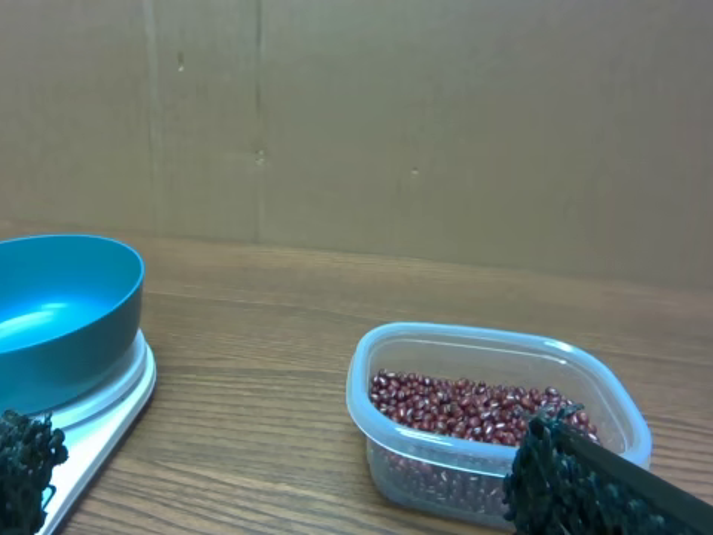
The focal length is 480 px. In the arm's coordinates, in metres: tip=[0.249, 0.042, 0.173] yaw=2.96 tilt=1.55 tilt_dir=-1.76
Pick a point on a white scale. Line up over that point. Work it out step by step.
White scale: at (94, 418)
Spot straight below the gripper: below the picture
Gap right in the picture ≈ -0.124 m
Gap up in the picture ≈ 0.170 m
Picture right, in the arm's axes = (cos(yaw), sin(yaw)) = (cos(2.96), sin(2.96)) = (-0.984, 0.181)
Picture up, in the arm's axes = (-sin(yaw), cos(yaw)) = (-0.181, -0.984)
Move = gap right × picture right + gap up × picture up = -0.124 × (-0.984, 0.181) + 0.170 × (-0.181, -0.984) = (0.091, -0.190) m
Goal = tip + move = (0.249, 0.042) + (0.091, -0.190) = (0.340, -0.148) m
Distance to move = √(0.091² + (-0.190)²) = 0.211 m
Lined up to begin with (within 0.02 m)? 0.211 ≥ 0.02, so no
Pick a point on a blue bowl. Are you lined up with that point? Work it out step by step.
Blue bowl: at (2, 327)
Spot straight below the gripper: below the picture
Gap right in the picture ≈ -0.221 m
Gap up in the picture ≈ 0.246 m
Picture right, in the arm's axes = (cos(yaw), sin(yaw)) = (cos(2.96), sin(2.96)) = (-0.984, 0.181)
Picture up, in the arm's axes = (-sin(yaw), cos(yaw)) = (-0.181, -0.984)
Move = gap right × picture right + gap up × picture up = -0.221 × (-0.984, 0.181) + 0.246 × (-0.181, -0.984) = (0.173, -0.282) m
Goal = tip + move = (0.249, 0.042) + (0.173, -0.282) = (0.422, -0.240) m
Distance to move = √(0.173² + (-0.282)²) = 0.331 m
Lined up (within 0.02 m)? 0.331 ≥ 0.02, so no
